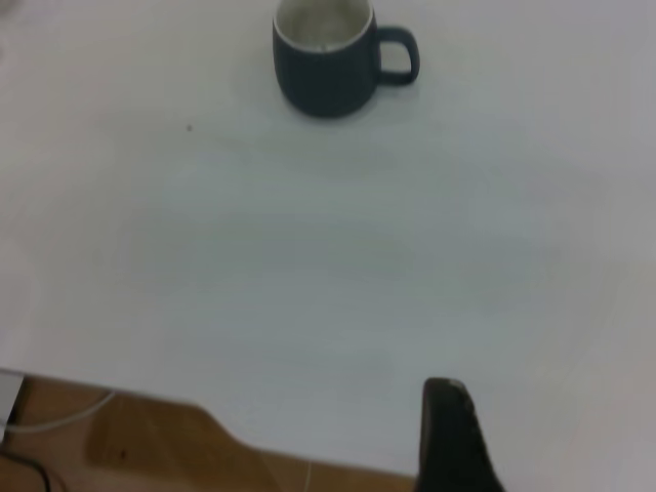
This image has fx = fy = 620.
| the spot at pixel (99, 442) distance from viewpoint | 1175 millimeters |
| camera depth of the spot at pixel (538, 293) | 465 millimeters |
| the spot at pixel (589, 311) depth from viewpoint | 456 millimeters |
| closer to viewer the spot at pixel (560, 302) vs the spot at pixel (112, 474) | the spot at pixel (560, 302) |
| sensor-to-spot at pixel (349, 396) distance | 449 millimeters |
| distance the spot at pixel (349, 396) to the spot at pixel (112, 474) | 865 millimeters |
